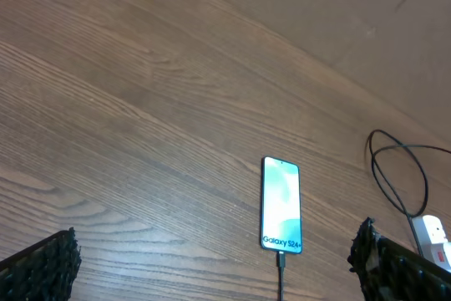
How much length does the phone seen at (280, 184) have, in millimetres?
154 mm

